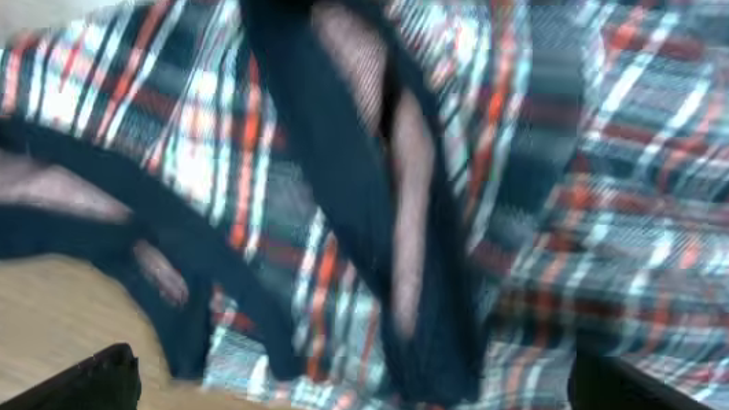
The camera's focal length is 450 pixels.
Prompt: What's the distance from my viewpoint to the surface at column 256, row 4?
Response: about 12.0 cm

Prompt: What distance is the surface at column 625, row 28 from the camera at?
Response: about 16.0 cm

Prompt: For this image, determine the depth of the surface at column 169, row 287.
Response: about 19.9 cm

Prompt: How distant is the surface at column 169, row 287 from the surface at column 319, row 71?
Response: about 12.8 cm

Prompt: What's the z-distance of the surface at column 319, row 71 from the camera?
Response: about 12.8 cm

